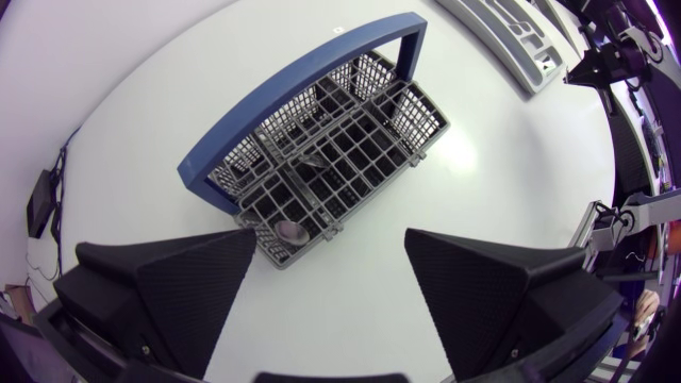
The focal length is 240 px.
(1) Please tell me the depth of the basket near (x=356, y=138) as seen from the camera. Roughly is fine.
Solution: The camera is 23 centimetres from the basket near (x=356, y=138).
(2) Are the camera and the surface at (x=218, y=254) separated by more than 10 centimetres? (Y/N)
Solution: N.
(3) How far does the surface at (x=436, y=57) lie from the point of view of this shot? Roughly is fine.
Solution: I'd say 39 centimetres.
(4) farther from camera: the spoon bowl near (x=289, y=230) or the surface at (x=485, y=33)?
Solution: The more distant is the surface at (x=485, y=33).
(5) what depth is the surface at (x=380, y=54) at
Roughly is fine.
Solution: Estimated at 24 centimetres.
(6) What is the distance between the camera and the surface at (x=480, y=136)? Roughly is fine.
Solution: 34 centimetres, roughly.
